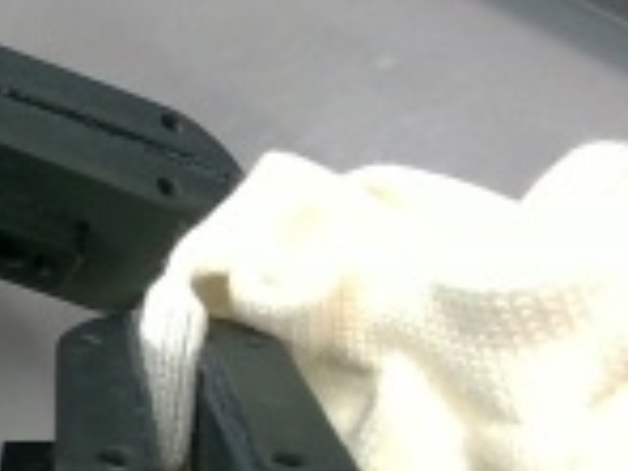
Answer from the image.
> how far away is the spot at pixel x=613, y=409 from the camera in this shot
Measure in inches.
3.6
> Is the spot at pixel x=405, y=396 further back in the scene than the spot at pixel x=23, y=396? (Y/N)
N
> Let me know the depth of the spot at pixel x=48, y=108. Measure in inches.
4.3
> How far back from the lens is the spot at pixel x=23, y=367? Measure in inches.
5.5
